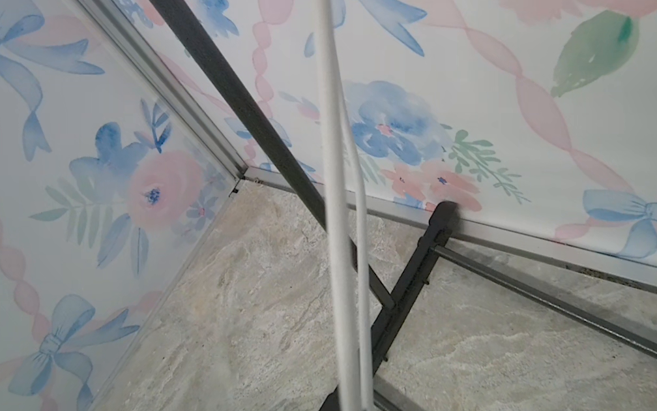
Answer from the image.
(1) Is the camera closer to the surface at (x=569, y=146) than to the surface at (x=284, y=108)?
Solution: Yes
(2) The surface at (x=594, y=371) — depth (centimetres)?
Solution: 43.2 centimetres
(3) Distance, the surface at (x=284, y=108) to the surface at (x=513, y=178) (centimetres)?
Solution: 33.2 centimetres
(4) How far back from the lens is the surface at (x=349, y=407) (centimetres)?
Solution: 8.1 centimetres
